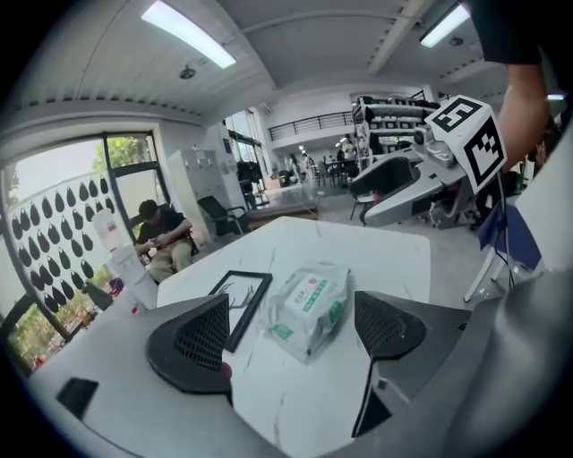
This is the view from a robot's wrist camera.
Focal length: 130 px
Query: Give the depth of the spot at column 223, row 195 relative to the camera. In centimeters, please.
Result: 262.9 centimeters.
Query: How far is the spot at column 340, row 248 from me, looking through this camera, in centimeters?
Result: 39.9 centimeters.
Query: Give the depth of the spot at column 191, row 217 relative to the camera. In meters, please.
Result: 2.096 meters.
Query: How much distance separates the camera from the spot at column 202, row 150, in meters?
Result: 2.097 meters.
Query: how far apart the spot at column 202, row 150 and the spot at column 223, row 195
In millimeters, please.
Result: 984 millimeters.
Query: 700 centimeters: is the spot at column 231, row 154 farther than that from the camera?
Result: Nope.
